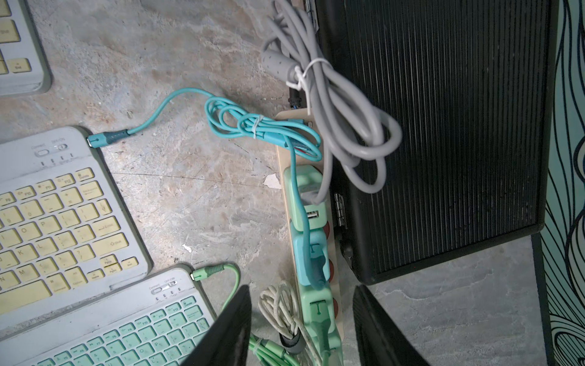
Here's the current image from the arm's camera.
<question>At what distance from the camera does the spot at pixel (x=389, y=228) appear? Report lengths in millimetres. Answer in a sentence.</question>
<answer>From the viewpoint of this photo, the spot at pixel (x=389, y=228) is 187 mm away.</answer>
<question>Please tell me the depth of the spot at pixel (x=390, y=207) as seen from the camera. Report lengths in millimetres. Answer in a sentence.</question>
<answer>The z-distance from the camera to the spot at pixel (x=390, y=207) is 184 mm.</answer>
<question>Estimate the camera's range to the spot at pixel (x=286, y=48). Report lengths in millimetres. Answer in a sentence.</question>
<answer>Along the camera's viewing axis, the spot at pixel (x=286, y=48) is 135 mm out.</answer>
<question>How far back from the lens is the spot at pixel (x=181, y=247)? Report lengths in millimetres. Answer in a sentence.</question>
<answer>Along the camera's viewing axis, the spot at pixel (x=181, y=247) is 220 mm out.</answer>
